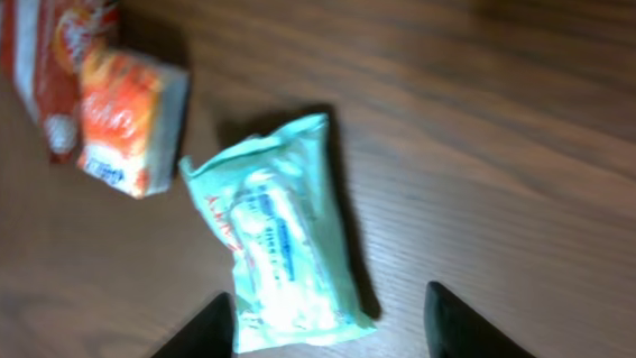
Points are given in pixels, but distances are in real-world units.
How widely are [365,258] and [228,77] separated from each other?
12.6 cm

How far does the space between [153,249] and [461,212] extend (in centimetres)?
20.1

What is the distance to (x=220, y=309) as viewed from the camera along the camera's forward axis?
80mm

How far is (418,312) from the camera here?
20.1cm

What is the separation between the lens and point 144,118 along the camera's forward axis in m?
0.188

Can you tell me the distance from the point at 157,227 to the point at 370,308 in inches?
5.86

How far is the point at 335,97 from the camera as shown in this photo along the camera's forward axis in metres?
0.186

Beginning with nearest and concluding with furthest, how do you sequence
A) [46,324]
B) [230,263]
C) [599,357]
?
[599,357] < [230,263] < [46,324]

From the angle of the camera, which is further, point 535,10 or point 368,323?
point 368,323

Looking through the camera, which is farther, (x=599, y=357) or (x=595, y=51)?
(x=599, y=357)

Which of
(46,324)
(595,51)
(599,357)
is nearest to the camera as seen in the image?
(595,51)

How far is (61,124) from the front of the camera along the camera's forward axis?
205 millimetres

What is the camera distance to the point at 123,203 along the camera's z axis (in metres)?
0.249

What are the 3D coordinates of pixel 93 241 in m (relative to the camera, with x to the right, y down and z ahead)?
(-0.165, 0.046, 0.267)

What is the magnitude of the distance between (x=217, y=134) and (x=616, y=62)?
0.193 metres

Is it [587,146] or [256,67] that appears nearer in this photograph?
[587,146]

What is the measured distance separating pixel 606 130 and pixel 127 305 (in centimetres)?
31.6

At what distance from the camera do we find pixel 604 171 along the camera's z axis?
0.157 m

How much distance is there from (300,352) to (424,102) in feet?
0.567

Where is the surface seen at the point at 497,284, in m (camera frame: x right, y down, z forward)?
(0.092, 0.054, 0.184)

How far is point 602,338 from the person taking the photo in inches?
6.86

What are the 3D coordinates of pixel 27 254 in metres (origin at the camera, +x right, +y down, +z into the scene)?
(-0.236, 0.061, 0.294)

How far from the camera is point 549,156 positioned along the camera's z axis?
0.163 m
